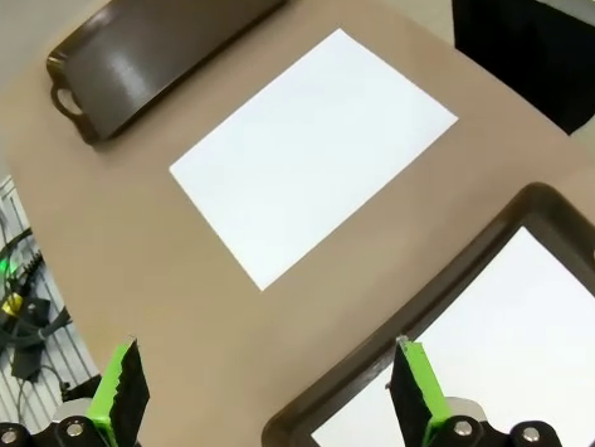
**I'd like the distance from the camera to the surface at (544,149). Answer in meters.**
0.460 meters

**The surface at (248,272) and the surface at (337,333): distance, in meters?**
0.119 meters

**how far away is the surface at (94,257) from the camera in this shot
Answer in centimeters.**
54.5 centimeters

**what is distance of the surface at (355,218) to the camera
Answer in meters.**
0.485 meters

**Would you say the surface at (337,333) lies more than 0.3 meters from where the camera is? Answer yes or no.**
Yes

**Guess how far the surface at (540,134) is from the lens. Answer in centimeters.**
46.7 centimeters

